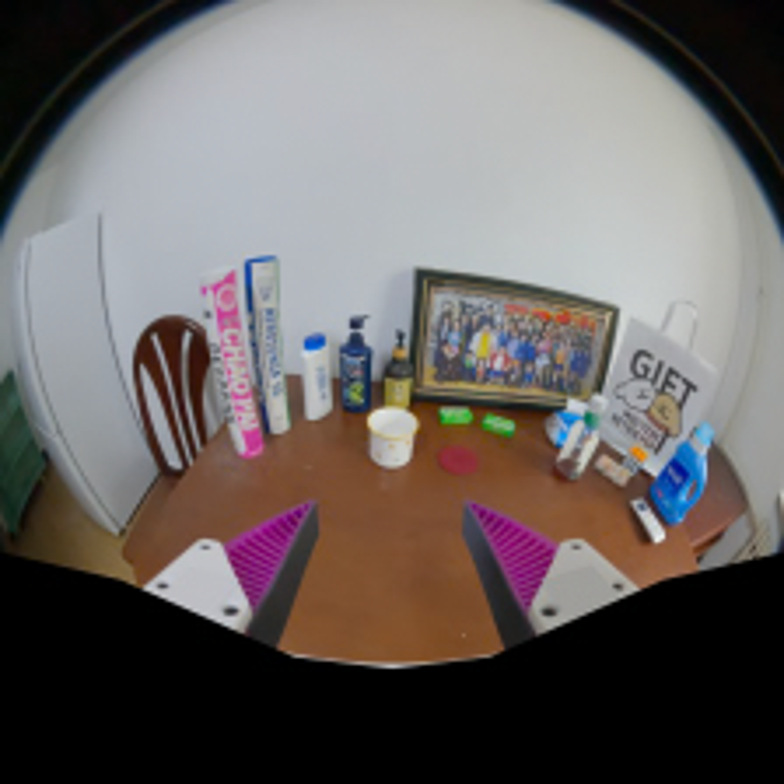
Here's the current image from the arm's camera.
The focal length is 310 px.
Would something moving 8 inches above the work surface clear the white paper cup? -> yes
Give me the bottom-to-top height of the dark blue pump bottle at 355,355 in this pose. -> about 9.1 inches
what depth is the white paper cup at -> about 25.2 inches
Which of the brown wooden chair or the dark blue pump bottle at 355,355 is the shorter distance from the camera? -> the dark blue pump bottle
